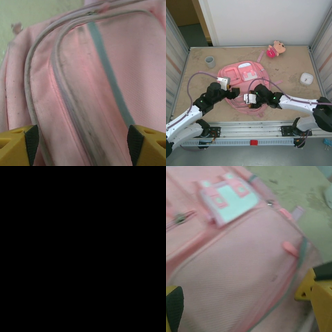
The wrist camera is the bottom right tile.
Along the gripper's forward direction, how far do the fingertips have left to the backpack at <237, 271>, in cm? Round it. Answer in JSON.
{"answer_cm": 9}
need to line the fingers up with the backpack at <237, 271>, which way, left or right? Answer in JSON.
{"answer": "left"}
